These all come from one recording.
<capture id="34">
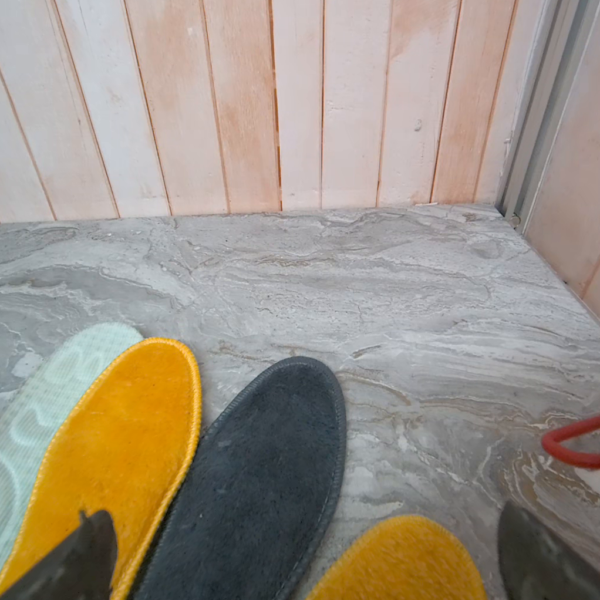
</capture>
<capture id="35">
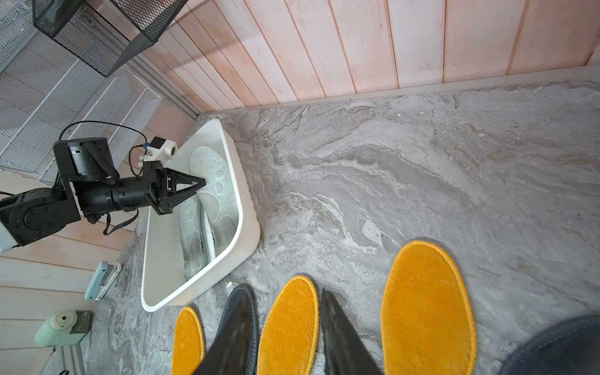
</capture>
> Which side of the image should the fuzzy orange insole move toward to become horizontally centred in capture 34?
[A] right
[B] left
A
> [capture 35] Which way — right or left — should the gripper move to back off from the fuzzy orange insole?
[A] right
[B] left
B
